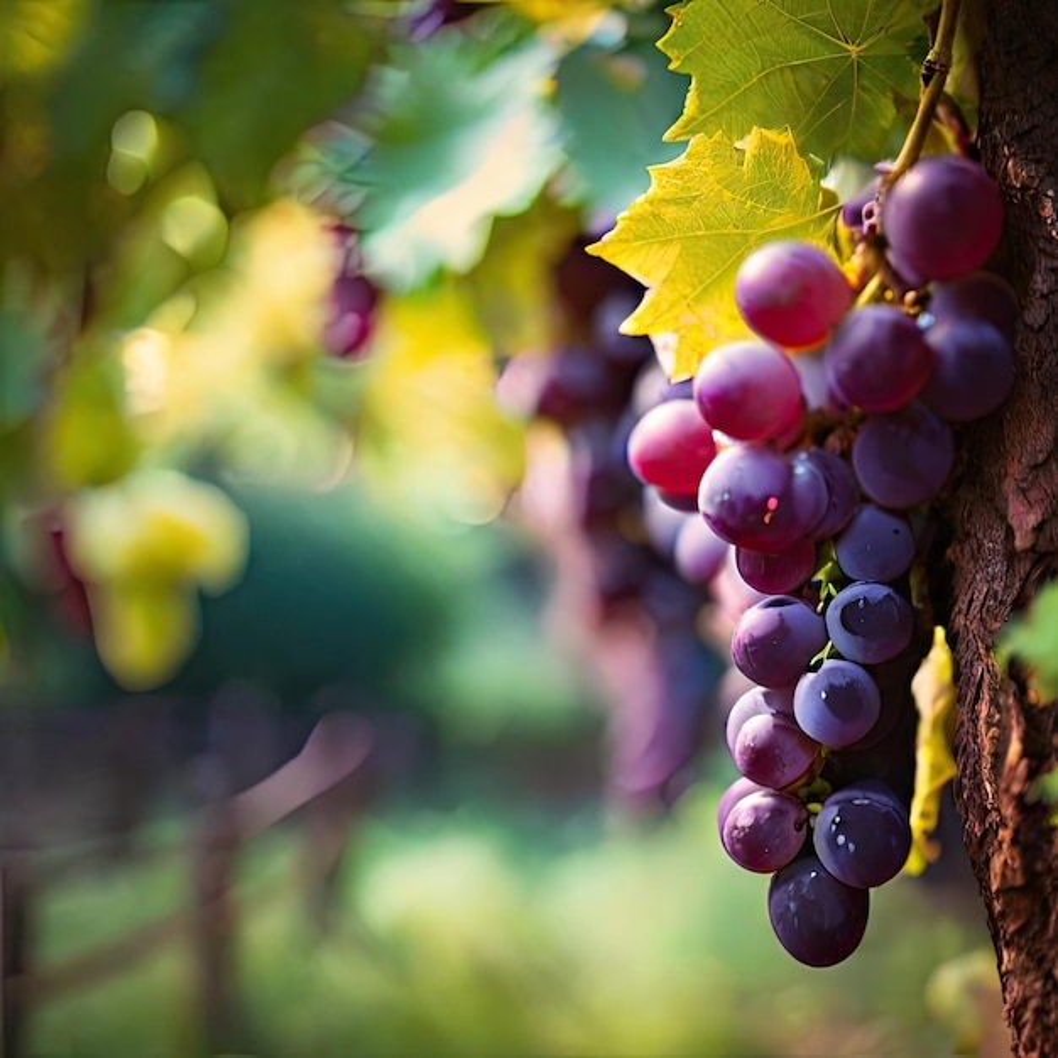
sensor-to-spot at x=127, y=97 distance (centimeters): 69
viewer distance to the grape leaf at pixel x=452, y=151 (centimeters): 60
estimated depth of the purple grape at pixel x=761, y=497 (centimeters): 35
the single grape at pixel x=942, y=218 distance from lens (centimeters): 35
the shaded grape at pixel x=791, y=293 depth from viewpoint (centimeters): 35
